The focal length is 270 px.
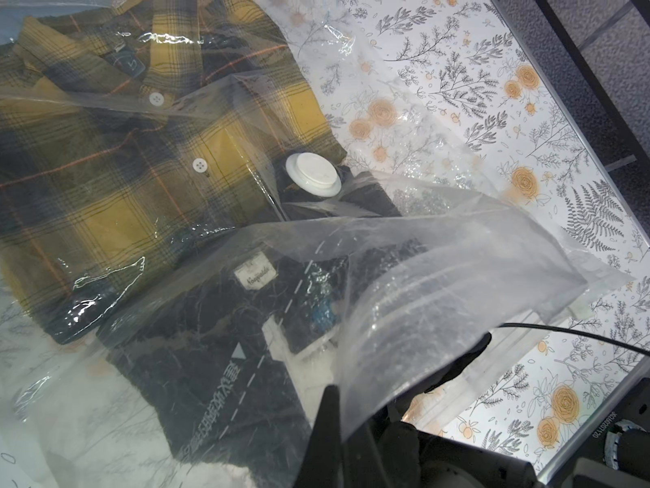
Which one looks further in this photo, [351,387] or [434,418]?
[434,418]

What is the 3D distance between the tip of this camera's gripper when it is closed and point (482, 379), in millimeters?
289

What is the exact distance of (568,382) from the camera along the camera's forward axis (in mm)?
321

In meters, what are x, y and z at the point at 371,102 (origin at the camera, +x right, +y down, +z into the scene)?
(0.061, -0.171, 0.351)

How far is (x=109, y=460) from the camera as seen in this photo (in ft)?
0.79

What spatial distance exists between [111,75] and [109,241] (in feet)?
0.46

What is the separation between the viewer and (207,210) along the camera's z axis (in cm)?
25.2

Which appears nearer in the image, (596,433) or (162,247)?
(162,247)

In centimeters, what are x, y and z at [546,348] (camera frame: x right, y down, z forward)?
(27.2, 12.0, 32.5)

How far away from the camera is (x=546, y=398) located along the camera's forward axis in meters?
0.31

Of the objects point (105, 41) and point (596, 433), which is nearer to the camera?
point (105, 41)

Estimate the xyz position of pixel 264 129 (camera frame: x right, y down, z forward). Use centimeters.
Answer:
(-6.0, -10.8, 27.8)

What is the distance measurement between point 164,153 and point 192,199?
45 millimetres

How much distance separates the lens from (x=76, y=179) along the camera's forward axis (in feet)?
0.73

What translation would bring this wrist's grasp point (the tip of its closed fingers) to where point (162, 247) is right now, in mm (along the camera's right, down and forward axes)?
(-141, -47, 142)

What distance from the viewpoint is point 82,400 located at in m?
0.25

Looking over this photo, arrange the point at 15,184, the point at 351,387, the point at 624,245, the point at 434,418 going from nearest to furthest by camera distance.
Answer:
the point at 351,387, the point at 15,184, the point at 434,418, the point at 624,245

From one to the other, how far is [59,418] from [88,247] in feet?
0.47

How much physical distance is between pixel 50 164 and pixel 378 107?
0.33 m

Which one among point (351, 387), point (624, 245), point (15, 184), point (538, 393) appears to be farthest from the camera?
point (624, 245)

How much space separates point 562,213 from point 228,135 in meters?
0.44

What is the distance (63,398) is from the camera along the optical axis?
0.801ft

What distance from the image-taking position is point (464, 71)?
389 millimetres

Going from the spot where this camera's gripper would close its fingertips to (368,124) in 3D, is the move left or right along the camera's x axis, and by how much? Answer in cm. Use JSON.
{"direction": "right", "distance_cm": 5.2}

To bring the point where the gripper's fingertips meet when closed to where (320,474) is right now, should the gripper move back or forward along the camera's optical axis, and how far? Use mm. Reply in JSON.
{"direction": "back", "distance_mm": 35}

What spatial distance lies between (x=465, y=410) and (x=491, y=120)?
35.7 centimetres

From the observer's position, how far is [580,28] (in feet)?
1.36
